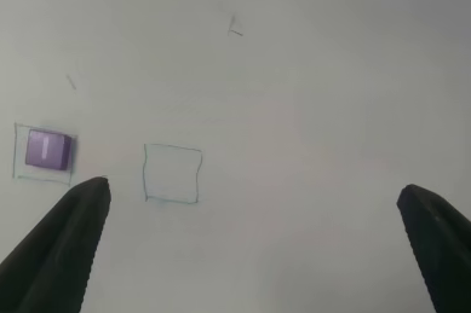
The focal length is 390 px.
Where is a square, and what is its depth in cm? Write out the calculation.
Pixel: (173, 162)
Edge pixels: (143, 171), (197, 176)
Size in pixels = √((197 - 143)² + (176 - 171)²) = 54 px
True size ≈ 4.7 cm
Depth = focal length · true size / size in pixels = 390 · 4.7 / 54 = 33.9 cm
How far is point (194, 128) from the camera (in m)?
0.342
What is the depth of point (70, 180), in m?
0.338
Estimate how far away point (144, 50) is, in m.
0.335
